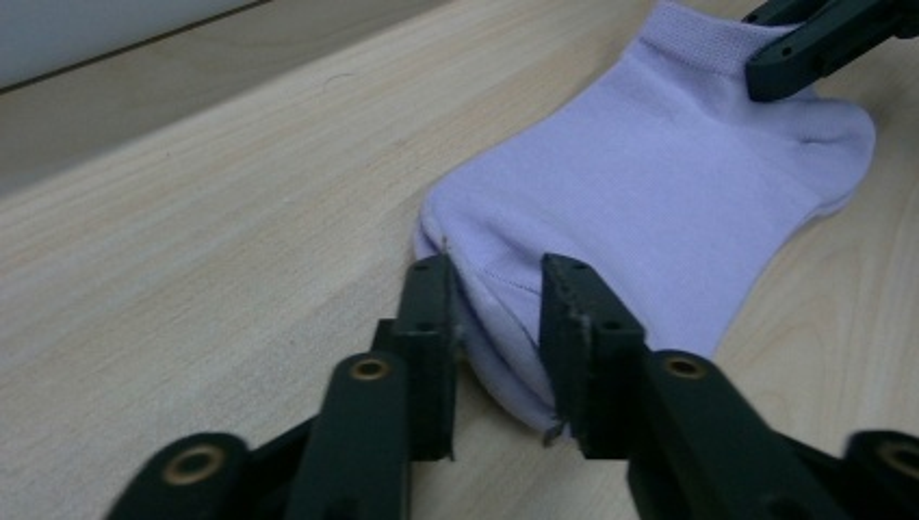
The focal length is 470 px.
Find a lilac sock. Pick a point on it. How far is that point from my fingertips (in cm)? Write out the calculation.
Where the fingertips would meet: at (499, 291), depth ≈ 11.4 cm
Lilac sock: at (668, 178), depth ≈ 15.3 cm
Forward = object depth - fingertip depth = 15.3 - 11.4 = 3.9 cm
Right of the fingertips ≈ 5.9 cm
Down from the fingertips ≈ -3.4 cm
Distance = √(forward² + right² + down²) = √(3.9² + 5.9² + (-3.4)²) = 7.8 cm
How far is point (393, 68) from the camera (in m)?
0.156
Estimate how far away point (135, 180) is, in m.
0.117
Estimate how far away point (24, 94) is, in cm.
12.2
